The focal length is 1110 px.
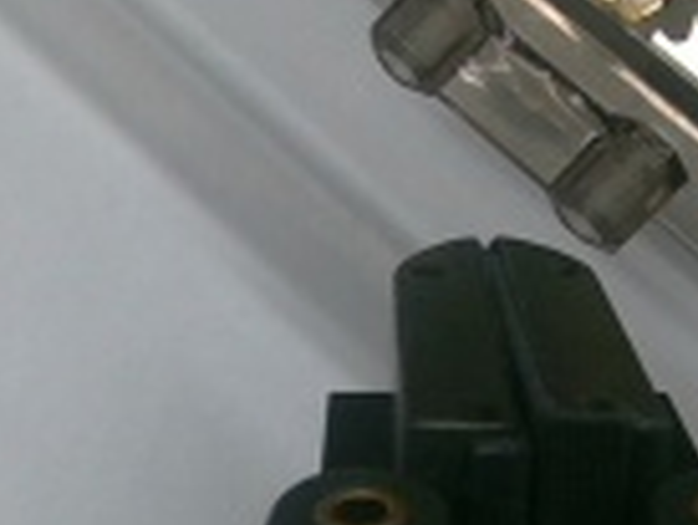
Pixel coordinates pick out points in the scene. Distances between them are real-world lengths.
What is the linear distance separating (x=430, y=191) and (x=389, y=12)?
0.05 m

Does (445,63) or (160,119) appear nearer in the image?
(445,63)

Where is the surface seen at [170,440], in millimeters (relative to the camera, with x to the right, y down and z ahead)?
(-23, 23, 146)

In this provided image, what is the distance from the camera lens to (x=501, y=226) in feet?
0.52

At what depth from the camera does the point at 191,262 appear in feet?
0.50

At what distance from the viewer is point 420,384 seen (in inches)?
3.12

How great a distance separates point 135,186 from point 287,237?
23 millimetres

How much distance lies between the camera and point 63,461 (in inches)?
5.71

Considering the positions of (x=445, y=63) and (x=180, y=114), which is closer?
(x=445, y=63)

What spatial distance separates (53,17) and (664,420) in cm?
11.9

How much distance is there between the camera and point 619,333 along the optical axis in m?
0.09

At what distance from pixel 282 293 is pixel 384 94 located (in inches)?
1.32

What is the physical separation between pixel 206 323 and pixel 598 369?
8.1cm

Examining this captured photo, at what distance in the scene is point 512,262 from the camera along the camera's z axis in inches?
3.84

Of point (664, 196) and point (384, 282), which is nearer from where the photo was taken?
point (664, 196)

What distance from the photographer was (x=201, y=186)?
15.7 centimetres

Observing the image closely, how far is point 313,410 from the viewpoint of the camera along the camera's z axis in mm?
148

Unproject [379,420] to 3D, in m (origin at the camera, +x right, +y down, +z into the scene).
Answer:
(0.002, 0.012, 0.087)

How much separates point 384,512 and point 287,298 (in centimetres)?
8.4

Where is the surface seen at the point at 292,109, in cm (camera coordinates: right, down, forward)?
(-0.8, -2.2, 16.1)

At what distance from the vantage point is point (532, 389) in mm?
78
